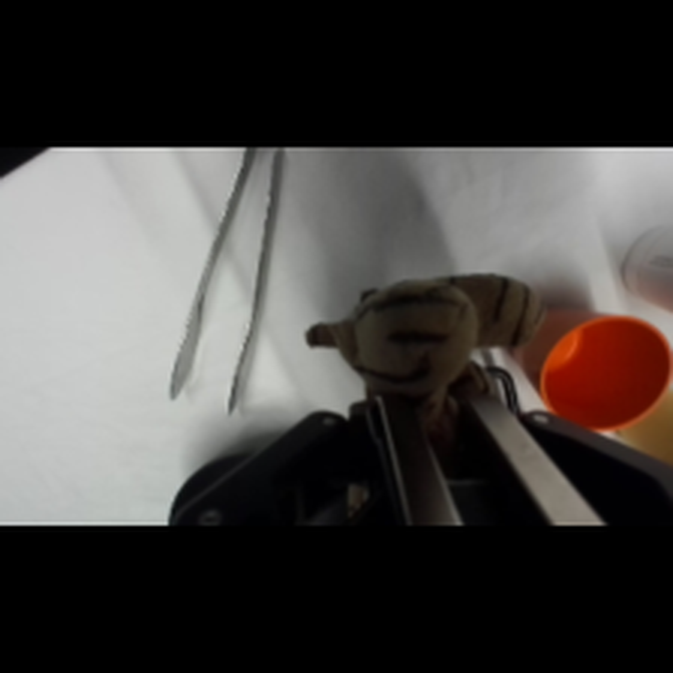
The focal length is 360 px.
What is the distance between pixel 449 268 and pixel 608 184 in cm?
12.8

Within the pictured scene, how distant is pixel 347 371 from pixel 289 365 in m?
0.05

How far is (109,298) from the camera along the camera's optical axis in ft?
1.03

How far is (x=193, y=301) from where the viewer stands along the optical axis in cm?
31.0

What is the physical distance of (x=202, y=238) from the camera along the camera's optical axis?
296mm

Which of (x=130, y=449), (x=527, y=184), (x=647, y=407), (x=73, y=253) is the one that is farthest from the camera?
(x=130, y=449)

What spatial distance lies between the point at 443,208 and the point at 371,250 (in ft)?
0.21

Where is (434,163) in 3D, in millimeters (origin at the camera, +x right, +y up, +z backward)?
(72, 133, -272)

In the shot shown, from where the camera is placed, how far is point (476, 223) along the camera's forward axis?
28.2 cm

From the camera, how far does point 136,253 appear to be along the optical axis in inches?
11.88

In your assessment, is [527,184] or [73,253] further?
[73,253]

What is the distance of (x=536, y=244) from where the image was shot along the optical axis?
0.28 m

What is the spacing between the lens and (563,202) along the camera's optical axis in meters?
0.28

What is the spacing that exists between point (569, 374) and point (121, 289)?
15.00 inches

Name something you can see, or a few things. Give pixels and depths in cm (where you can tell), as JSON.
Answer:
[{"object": "tiger", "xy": [413, 338]}, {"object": "orange cup", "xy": [605, 371], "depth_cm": 27.4}]

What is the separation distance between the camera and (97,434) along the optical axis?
1.152ft

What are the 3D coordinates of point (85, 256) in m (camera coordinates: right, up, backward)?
(-0.211, 0.071, -0.305)

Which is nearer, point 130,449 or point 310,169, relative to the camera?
point 310,169
